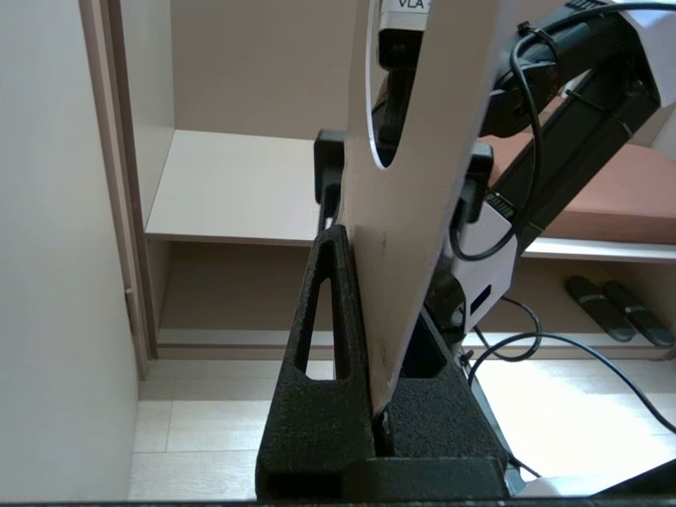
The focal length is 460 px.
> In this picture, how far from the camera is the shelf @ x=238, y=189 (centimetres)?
111 centimetres
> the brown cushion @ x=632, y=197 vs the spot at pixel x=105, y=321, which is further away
the brown cushion @ x=632, y=197
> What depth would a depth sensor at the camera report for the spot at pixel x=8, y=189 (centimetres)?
39 centimetres
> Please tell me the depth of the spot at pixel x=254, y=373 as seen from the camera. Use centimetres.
115 centimetres
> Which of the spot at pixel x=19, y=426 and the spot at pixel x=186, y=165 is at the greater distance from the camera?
the spot at pixel x=186, y=165
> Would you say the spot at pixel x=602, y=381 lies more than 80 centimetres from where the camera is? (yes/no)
yes
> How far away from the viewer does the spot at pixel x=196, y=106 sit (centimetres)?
125 centimetres
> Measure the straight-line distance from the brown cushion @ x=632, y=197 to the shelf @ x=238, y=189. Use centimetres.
98 centimetres
